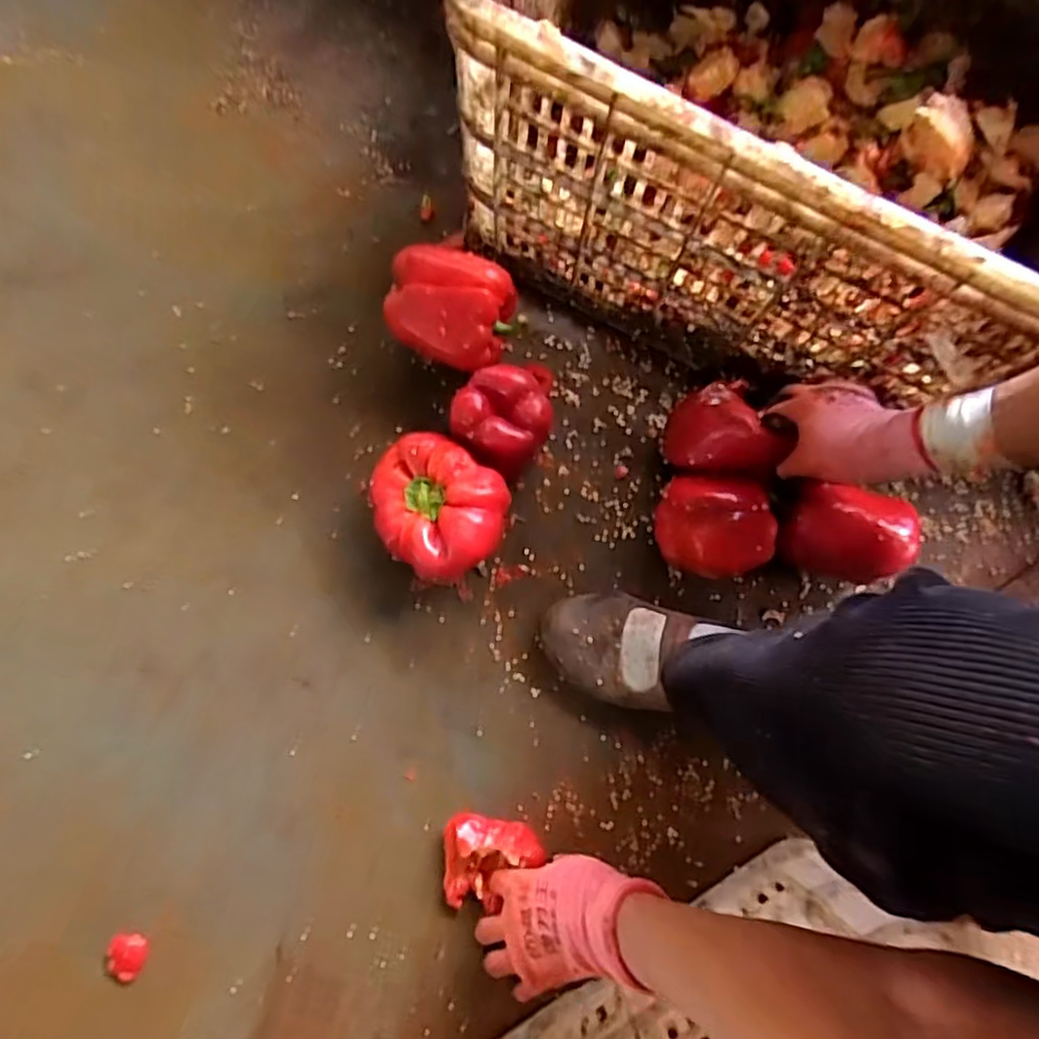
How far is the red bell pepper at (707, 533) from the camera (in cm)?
61.5
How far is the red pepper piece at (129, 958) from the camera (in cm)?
57.7
